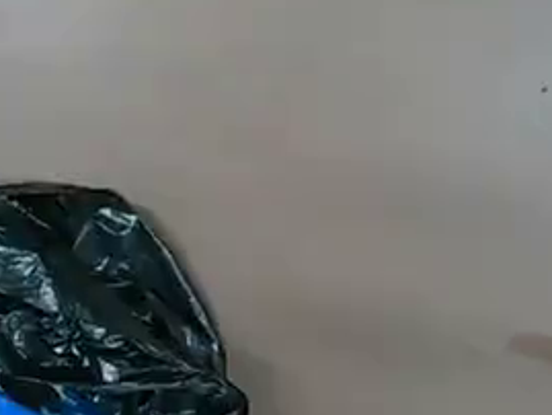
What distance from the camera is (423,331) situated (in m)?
0.600

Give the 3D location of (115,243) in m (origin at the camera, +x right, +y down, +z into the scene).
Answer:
(-0.107, 0.024, 0.525)

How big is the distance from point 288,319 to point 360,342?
57mm

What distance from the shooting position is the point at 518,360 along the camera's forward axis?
2.007ft

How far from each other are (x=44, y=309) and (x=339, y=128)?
0.240 metres

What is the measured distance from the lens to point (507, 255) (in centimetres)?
59.8

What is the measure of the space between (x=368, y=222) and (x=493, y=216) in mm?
90

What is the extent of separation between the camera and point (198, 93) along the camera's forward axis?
0.556 meters

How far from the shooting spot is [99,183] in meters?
0.557

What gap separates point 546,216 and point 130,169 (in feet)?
0.985

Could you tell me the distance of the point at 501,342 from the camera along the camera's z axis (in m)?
0.608

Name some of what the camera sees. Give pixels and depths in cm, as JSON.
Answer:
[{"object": "black bag", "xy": [68, 272], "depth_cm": 47.5}]

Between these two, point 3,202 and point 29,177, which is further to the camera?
point 29,177

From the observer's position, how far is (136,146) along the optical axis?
557 mm

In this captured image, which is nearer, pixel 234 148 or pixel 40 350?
pixel 40 350

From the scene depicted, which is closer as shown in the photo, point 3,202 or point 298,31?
point 3,202

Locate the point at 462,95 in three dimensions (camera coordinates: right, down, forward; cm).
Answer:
(12.7, -7.6, 57.6)

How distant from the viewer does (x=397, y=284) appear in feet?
1.944
